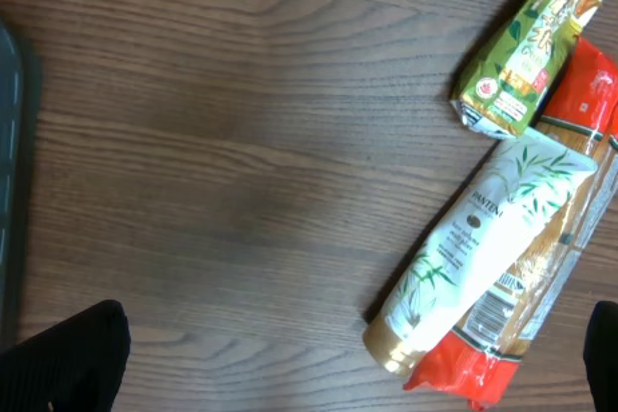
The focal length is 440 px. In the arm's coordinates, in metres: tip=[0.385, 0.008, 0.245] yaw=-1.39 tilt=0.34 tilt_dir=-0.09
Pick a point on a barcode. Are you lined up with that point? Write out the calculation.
Barcode: pixel (491, 311)
Spot straight below the gripper: (317, 174)
Offset right in the image ≈ 0.130 m
Offset up in the image ≈ -0.098 m
Image right, in the arm's axes = (cos(yaw), sin(yaw)) = (cos(-1.39), sin(-1.39)) = (0.180, -0.984)
Image up, in the arm's axes = (-sin(yaw), cos(yaw)) = (0.984, 0.180)
Move = offset right × image right + offset up × image up = 0.130 × (0.180, -0.984) + (-0.098) × (0.984, 0.180) = (-0.073, -0.146) m
Target = tip + move = (0.385, 0.008) + (-0.073, -0.146) = (0.312, -0.138) m
Length of the move = √((-0.073)² + (-0.146)²) = 0.163 m
Lined up (within 0.02 m)? 0.163 ≥ 0.02, so no
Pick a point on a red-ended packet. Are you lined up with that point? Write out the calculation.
Red-ended packet: pixel (605, 106)
Spot straight below the gripper: (317, 174)
Offset right in the image ≈ 0.202 m
Offset up in the image ≈ 0.057 m
Image right, in the arm's axes = (cos(yaw), sin(yaw)) = (cos(-1.39), sin(-1.39)) = (0.180, -0.984)
Image up, in the arm's axes = (-sin(yaw), cos(yaw)) = (0.984, 0.180)
Move = offset right × image right + offset up × image up = 0.202 × (0.180, -0.984) + 0.057 × (0.984, 0.180) = (0.092, -0.189) m
Target = tip + move = (0.385, 0.008) + (0.092, -0.189) = (0.477, -0.181) m
Length of the move = √(0.092² + (-0.189)²) = 0.210 m
Lined up (within 0.02 m)? 0.210 ≥ 0.02, so no
